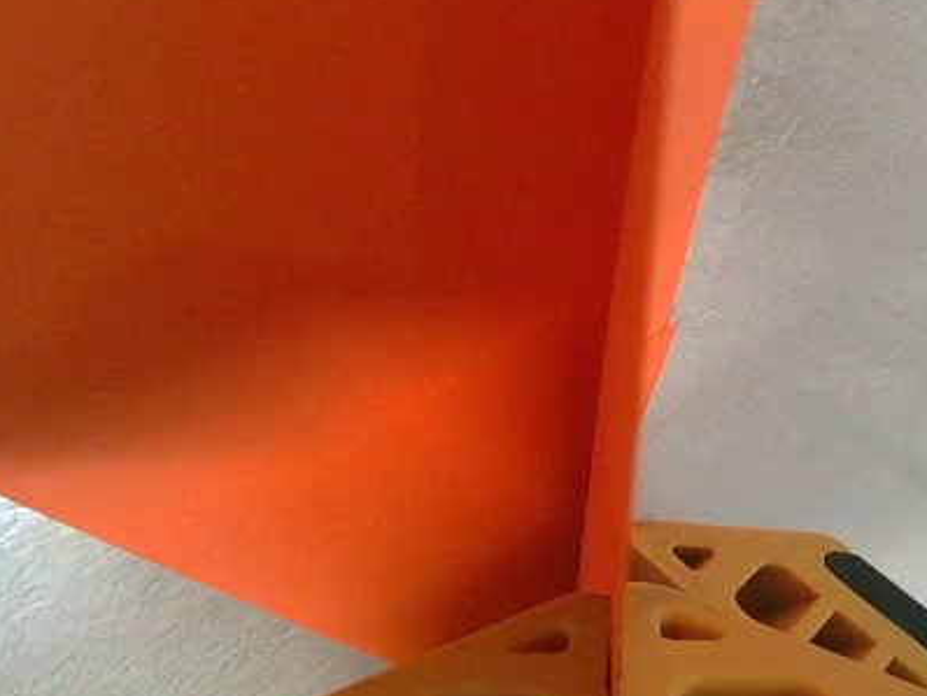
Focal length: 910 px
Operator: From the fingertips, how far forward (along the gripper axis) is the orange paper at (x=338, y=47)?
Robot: 0.8 in
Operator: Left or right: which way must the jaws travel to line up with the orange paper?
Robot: Left
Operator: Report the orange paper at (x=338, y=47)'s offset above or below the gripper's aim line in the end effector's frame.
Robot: Up 2.2 in
